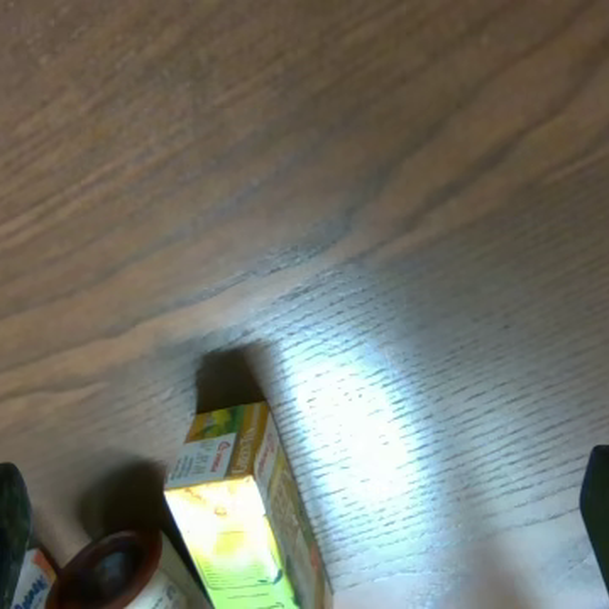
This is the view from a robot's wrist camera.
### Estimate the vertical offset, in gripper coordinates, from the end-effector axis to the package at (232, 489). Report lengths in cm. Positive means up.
-9

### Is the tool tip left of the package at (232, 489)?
no

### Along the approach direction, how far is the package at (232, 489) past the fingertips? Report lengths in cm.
9

